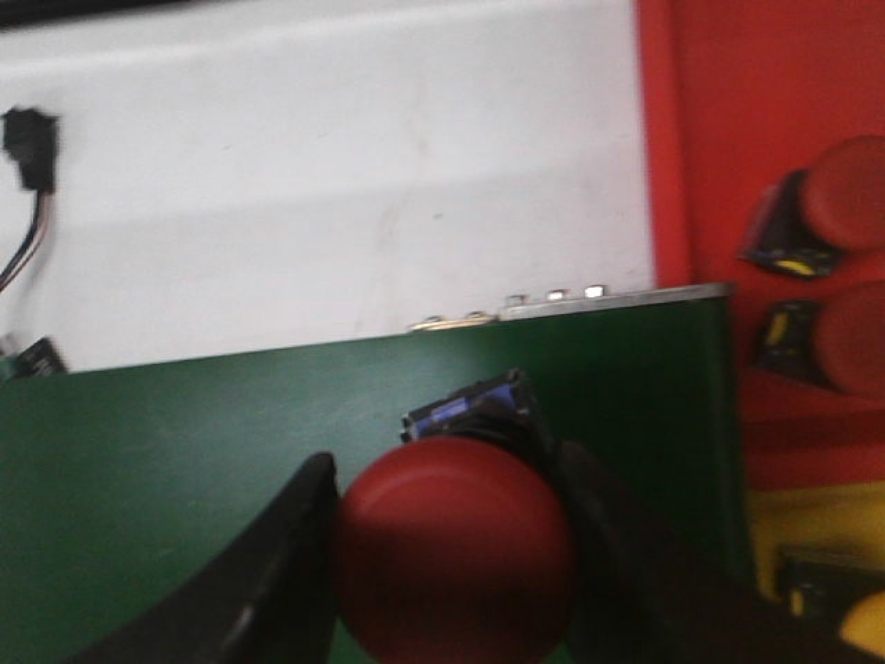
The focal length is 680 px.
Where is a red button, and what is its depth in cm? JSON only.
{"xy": [455, 560], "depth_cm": 8.8}
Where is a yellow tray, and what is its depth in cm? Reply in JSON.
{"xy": [816, 516], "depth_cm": 27.6}
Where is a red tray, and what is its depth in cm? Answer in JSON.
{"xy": [747, 139], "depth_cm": 30.1}
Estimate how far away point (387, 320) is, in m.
0.316
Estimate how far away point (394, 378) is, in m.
0.241
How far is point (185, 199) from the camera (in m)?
0.334
